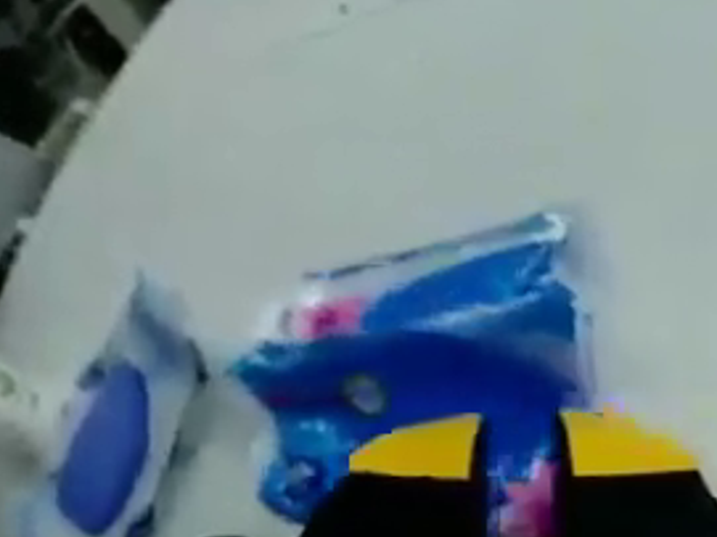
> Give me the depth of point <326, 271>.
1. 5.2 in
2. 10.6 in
2
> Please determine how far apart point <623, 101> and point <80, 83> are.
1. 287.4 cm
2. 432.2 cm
2
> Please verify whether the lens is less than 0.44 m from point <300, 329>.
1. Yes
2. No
1
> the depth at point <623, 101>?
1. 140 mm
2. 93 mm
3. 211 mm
3
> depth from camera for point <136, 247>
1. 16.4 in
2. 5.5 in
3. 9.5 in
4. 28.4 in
1
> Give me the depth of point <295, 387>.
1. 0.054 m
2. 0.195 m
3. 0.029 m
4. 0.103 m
2
